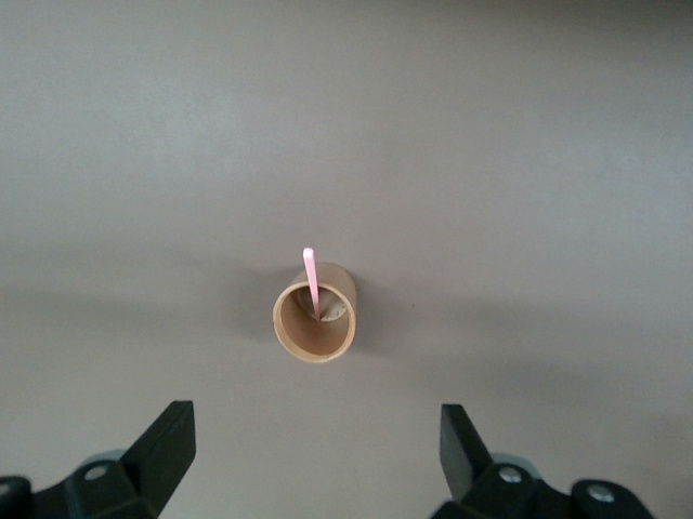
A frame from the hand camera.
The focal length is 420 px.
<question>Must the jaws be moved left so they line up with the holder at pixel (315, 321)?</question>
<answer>yes</answer>
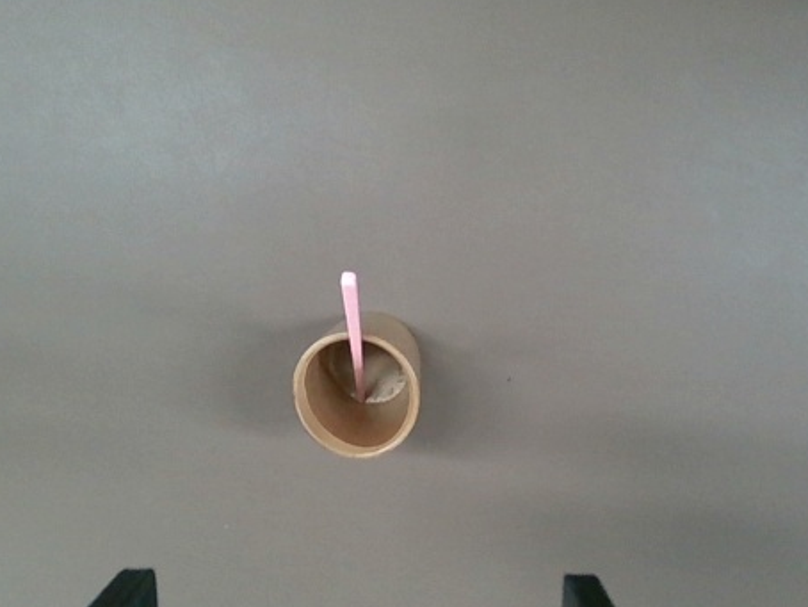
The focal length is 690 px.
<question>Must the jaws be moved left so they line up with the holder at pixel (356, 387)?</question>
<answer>yes</answer>
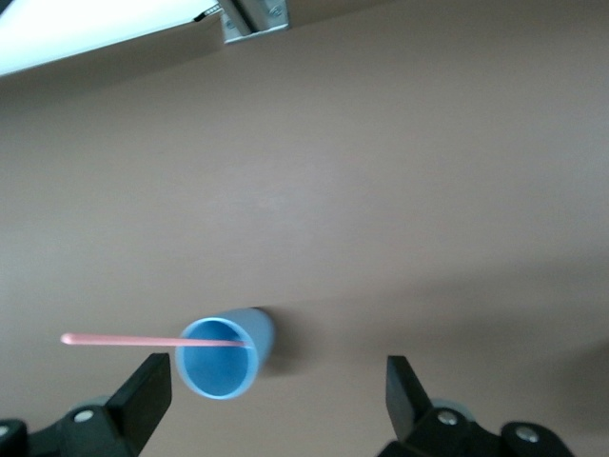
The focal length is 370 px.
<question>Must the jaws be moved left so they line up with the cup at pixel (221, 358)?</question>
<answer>yes</answer>
